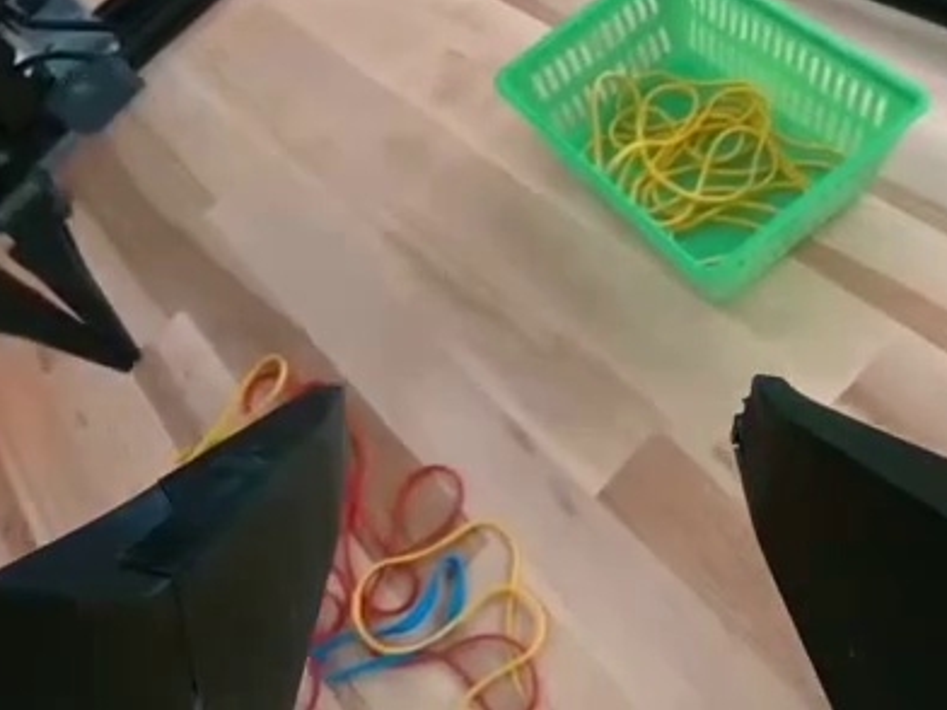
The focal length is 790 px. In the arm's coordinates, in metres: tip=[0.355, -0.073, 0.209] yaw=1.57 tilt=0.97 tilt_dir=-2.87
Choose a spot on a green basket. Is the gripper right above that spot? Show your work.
Green basket: pixel (684, 22)
Going straight down, the gripper lands at: (720, 632)
Error right in the image ≈ 0.029 m, after correcting for the viewing angle (in raw pixels, the point is left of the landing spot)
Error up in the image ≈ 0.281 m
Image right, in the arm's axes = (cos(yaw), sin(yaw)) = (cos(1.57), sin(1.57)) = (0.001, 1.000)
Image up, in the arm's axes = (-sin(yaw), cos(yaw)) = (-1.000, 0.001)
Move = error right · image right + error up · image up = 0.029 · (0.001, 1.000) + 0.281 · (-1.000, 0.001) = (-0.281, 0.029) m
New position = tip + move = (0.355, -0.073) + (-0.281, 0.029) = (0.074, -0.044) m
Distance to move = √((-0.281)² + 0.029²) = 0.282 m
Lined up (within 0.02 m)? 0.282 ≥ 0.02, so no
